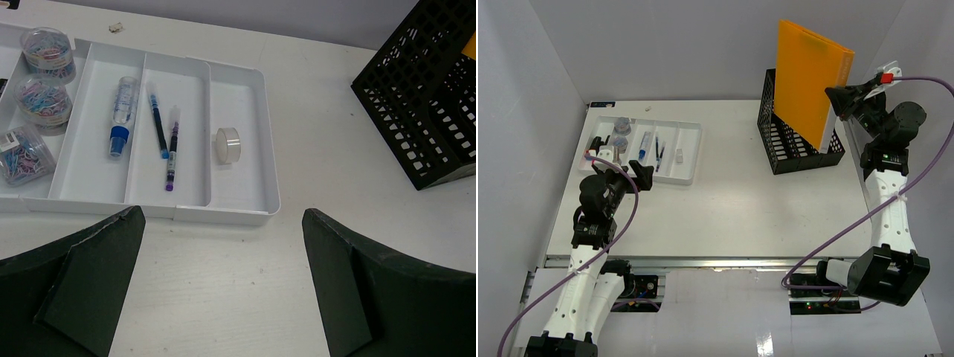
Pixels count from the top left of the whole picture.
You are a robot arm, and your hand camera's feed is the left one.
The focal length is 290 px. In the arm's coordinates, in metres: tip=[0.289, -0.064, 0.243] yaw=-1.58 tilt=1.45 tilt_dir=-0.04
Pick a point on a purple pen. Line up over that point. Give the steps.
Purple pen: at (171, 156)
Where the gripper would land: (173, 296)
Offset right in the picture ~ -0.024 m
Offset up in the picture ~ 0.181 m
Picture right, in the arm's axes = (cos(yaw), sin(yaw)) = (cos(-1.58), sin(-1.58)) = (-0.009, -1.000)
Picture up, in the arm's axes = (-sin(yaw), cos(yaw)) = (1.000, -0.009)
Move = offset right * picture right + offset up * picture up = -0.024 * (-0.009, -1.000) + 0.181 * (1.000, -0.009) = (0.181, 0.022) m
Goal = tip + move = (0.289, -0.064) + (0.181, 0.022) = (0.470, -0.042) m
Distance to move = sqrt(0.181**2 + 0.022**2) = 0.182 m
Lined up before the move (within 0.02 m)? 0.182 >= 0.02, so no
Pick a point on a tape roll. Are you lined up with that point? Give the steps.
Tape roll: at (228, 145)
Where the gripper would land: (173, 296)
Offset right in the picture ~ 0.048 m
Offset up in the picture ~ 0.191 m
Picture right, in the arm's axes = (cos(yaw), sin(yaw)) = (cos(-1.58), sin(-1.58)) = (-0.009, -1.000)
Picture up, in the arm's axes = (-sin(yaw), cos(yaw)) = (1.000, -0.009)
Move = offset right * picture right + offset up * picture up = 0.048 * (-0.009, -1.000) + 0.191 * (1.000, -0.009) = (0.191, -0.050) m
Goal = tip + move = (0.289, -0.064) + (0.191, -0.050) = (0.480, -0.114) m
Distance to move = sqrt(0.191**2 + (-0.050)**2) = 0.197 m
Lined up (within 0.02 m)? 0.197 >= 0.02, so no
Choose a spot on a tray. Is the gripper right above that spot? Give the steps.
Tray: at (241, 212)
Where the gripper would land: (173, 296)
Offset right in the picture ~ 0.068 m
Offset up in the picture ~ 0.096 m
Picture right, in the arm's axes = (cos(yaw), sin(yaw)) = (cos(-1.58), sin(-1.58)) = (-0.009, -1.000)
Picture up, in the arm's axes = (-sin(yaw), cos(yaw)) = (1.000, -0.009)
Move = offset right * picture right + offset up * picture up = 0.068 * (-0.009, -1.000) + 0.096 * (1.000, -0.009) = (0.095, -0.069) m
Goal = tip + move = (0.289, -0.064) + (0.095, -0.069) = (0.384, -0.133) m
Distance to move = sqrt(0.095**2 + (-0.069)**2) = 0.117 m
Lined up (within 0.02 m)? 0.117 >= 0.02, so no
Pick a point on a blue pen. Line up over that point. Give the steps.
Blue pen: at (158, 122)
Where the gripper would land: (173, 296)
Offset right in the picture ~ -0.051 m
Offset up in the picture ~ 0.235 m
Picture right, in the arm's axes = (cos(yaw), sin(yaw)) = (cos(-1.58), sin(-1.58)) = (-0.009, -1.000)
Picture up, in the arm's axes = (-sin(yaw), cos(yaw)) = (1.000, -0.009)
Move = offset right * picture right + offset up * picture up = -0.051 * (-0.009, -1.000) + 0.235 * (1.000, -0.009) = (0.235, 0.049) m
Goal = tip + move = (0.289, -0.064) + (0.235, 0.049) = (0.524, -0.015) m
Distance to move = sqrt(0.235**2 + 0.049**2) = 0.240 m
Lined up before the move (within 0.02 m)? 0.240 >= 0.02, so no
